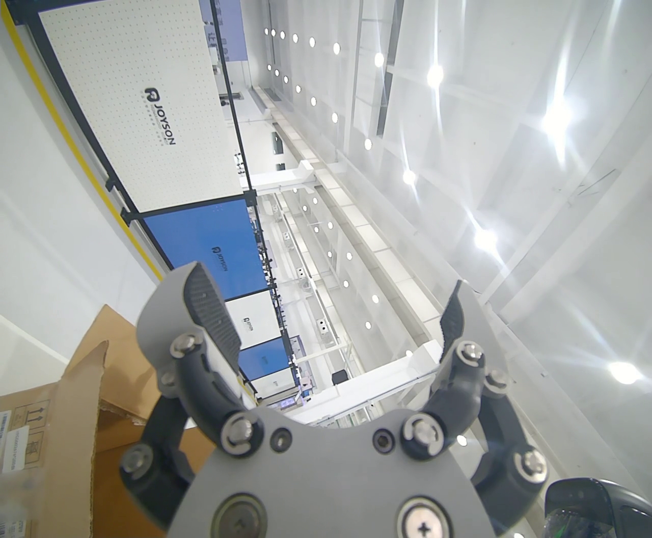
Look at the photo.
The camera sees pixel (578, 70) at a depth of two hundred eighty-one centimetres.
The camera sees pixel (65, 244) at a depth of one hundred thirty-three centimetres.
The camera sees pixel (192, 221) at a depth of two hundred thirty-four centimetres.
